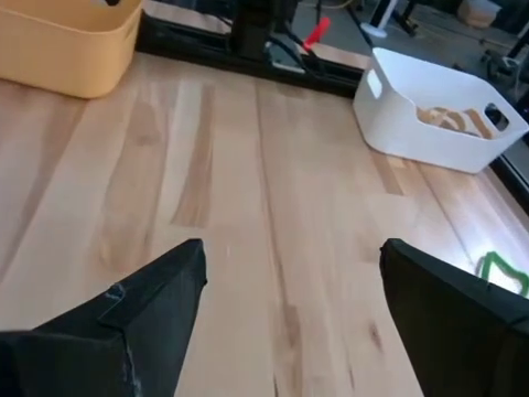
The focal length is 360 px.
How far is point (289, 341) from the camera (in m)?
0.250
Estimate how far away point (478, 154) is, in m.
0.460
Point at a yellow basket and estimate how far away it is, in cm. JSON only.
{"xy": [52, 44], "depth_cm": 32.0}
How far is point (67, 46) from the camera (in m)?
0.322
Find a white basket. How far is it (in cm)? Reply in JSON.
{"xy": [405, 83], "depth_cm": 52.3}
